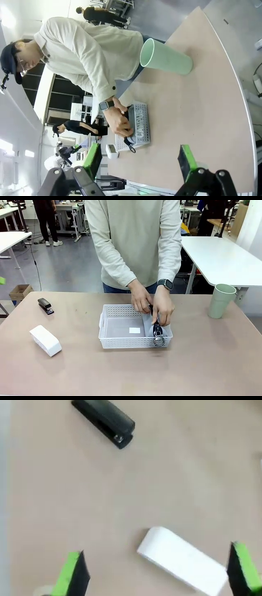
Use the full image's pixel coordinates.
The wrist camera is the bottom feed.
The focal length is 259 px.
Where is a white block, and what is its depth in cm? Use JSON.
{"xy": [183, 561], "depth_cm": 34.6}
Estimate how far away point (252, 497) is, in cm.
48.6
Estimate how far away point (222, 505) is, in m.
0.46
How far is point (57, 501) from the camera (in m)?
0.39
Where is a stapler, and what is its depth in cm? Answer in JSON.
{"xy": [104, 416], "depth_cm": 38.8}
